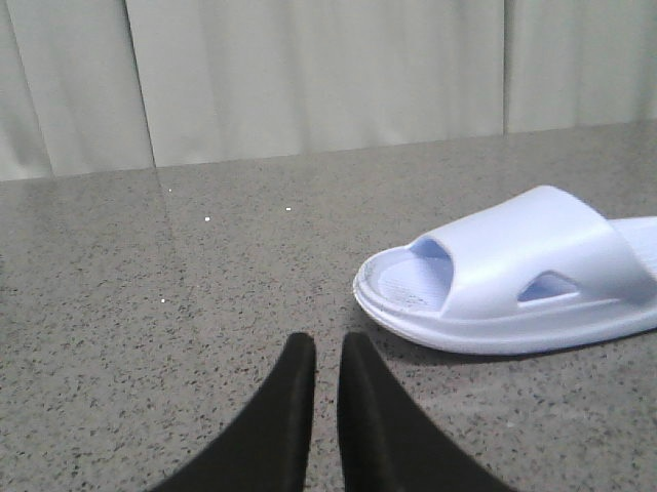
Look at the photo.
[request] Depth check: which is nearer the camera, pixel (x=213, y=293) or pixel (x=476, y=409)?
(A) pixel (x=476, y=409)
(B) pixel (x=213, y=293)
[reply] (A)
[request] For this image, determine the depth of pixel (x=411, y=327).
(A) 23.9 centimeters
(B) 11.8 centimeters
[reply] (A)
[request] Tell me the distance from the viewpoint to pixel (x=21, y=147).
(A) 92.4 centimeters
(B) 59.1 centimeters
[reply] (B)
